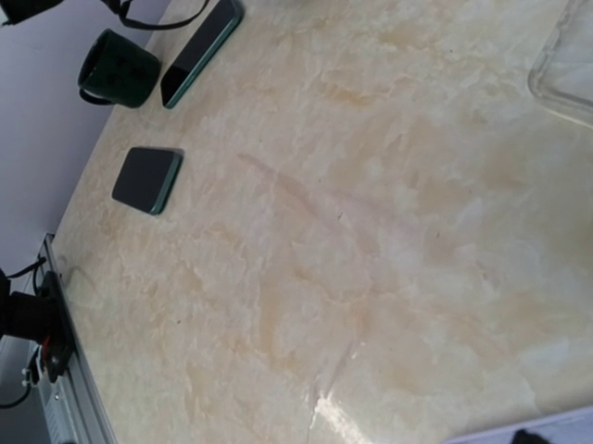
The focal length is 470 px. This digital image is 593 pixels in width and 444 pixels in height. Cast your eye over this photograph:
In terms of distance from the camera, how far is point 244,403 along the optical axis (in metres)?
0.312

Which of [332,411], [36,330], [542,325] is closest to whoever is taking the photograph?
[542,325]

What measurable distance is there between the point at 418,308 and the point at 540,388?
7.6cm

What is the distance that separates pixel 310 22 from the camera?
15.67 inches

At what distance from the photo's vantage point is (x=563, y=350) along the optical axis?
0.606 feet

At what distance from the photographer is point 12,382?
2.311 feet

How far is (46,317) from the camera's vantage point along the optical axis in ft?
1.955

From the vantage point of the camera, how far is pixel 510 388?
0.642 ft

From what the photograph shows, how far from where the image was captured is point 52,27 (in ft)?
2.154

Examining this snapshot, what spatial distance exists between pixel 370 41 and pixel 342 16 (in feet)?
0.168

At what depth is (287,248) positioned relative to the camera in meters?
0.330

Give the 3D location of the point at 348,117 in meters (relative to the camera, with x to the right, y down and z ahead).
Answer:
(0.040, -0.073, 0.326)

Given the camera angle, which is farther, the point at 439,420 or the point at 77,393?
the point at 77,393

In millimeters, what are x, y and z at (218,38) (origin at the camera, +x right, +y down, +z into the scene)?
(-82, -203, 499)

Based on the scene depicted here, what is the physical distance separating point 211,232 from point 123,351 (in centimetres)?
16.7

